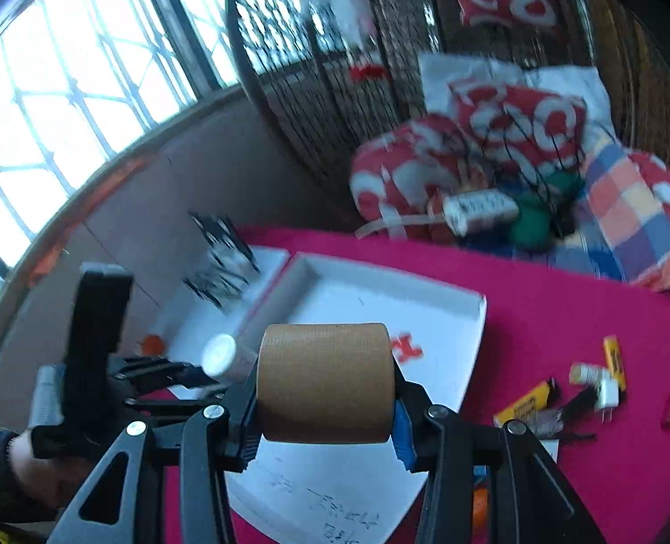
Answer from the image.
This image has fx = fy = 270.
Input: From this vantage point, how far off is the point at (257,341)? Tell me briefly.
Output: Maybe 13.0 in.
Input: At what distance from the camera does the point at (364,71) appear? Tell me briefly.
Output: The point at (364,71) sits about 16.7 in away.
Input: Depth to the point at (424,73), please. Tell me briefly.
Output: I'd say 22.5 in.
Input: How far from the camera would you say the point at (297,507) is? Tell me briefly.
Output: Roughly 7.6 in from the viewpoint.
